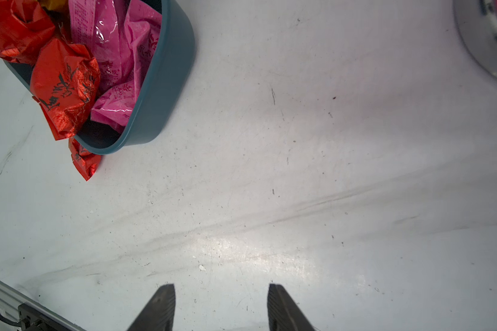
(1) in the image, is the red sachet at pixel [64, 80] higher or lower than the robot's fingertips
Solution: higher
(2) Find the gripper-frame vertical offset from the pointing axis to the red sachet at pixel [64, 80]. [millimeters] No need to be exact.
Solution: 81mm up
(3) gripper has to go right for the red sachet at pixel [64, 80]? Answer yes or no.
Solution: no
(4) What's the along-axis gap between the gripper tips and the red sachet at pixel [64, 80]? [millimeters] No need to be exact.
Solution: about 144mm
